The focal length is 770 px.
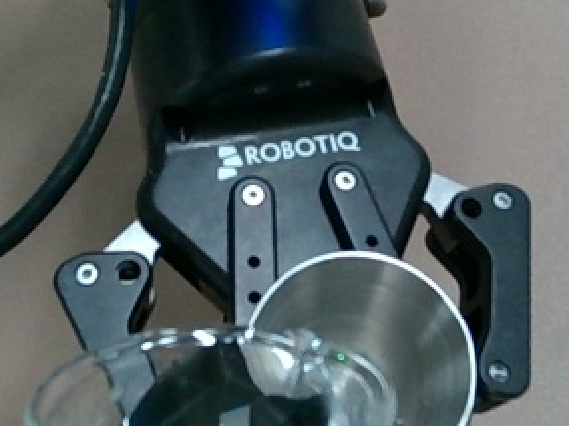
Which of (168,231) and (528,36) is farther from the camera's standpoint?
(528,36)

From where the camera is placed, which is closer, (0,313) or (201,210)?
(201,210)

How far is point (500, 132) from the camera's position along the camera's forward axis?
346mm

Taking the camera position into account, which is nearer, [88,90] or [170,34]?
[170,34]

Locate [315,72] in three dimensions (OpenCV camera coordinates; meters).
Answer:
(0.007, -0.031, 0.169)

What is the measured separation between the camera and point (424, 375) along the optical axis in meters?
0.158

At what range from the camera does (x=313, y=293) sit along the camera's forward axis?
0.155 meters

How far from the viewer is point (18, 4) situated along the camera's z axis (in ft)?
1.371

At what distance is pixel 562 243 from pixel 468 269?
0.154 m

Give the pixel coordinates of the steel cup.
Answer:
[373,345]

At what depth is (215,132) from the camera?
0.174 meters

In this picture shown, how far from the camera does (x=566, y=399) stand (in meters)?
0.294

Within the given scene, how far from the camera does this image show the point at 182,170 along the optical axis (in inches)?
6.71

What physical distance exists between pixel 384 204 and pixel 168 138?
5.1 cm

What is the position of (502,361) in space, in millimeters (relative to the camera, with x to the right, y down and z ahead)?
(46, 31, 164)

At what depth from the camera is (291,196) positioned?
0.169 metres

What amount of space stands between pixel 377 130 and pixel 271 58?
3.1 cm

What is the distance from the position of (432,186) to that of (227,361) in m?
0.068
